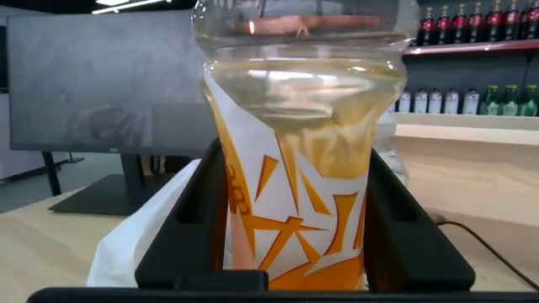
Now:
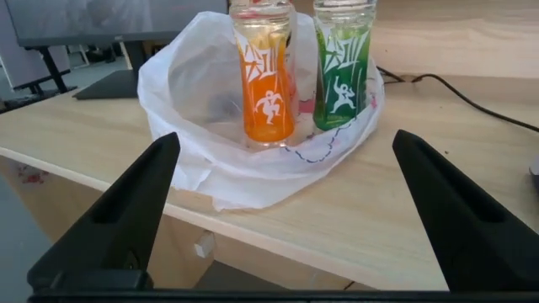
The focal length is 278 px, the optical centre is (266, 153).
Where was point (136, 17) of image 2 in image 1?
[136, 132]
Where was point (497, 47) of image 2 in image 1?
[530, 195]
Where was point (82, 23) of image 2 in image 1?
[80, 133]
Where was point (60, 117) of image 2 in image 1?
[21, 240]
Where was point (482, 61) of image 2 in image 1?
[515, 207]
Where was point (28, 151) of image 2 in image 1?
out of view
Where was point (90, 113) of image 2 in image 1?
[59, 236]
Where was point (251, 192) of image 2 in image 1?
out of view
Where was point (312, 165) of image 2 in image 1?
out of view
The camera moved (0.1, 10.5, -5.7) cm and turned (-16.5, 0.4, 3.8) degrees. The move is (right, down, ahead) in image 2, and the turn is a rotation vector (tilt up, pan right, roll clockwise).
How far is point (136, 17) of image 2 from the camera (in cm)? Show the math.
Match in image 1: (136, 132)
Lens distortion: small
Without the rotation = (136, 132) rotated by (16.5, -0.4, -3.8) degrees = (122, 57)
Shift in y = 57 − 17 = 40 px
Pixels from centre = 57 − 153 = -96 px
Depth = (focal length × move down − pixels from centre × move ahead) ÷ shift = (278 × 10.5 − (-96) × (-5.7)) ÷ 40 = (2919 − 547.2) ÷ 40 = 2371.8 ÷ 40 = 59.3 cm
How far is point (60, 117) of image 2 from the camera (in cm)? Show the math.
Match in image 1: (21, 240)
Lens distortion: small
Without the rotation = (21, 240) rotated by (16.5, -0.4, -3.8) degrees = (34, 173)
Shift in y = 173 − 117 = 56 px
Pixels from centre = 173 − 153 = 20 px
Depth = (focal length × move down − pixels from centre × move ahead) ÷ shift = (278 × 10.5 − 20 × (-5.7)) ÷ 56 = (2919 − (-114)) ÷ 56 = 3033 ÷ 56 = 54.2 cm
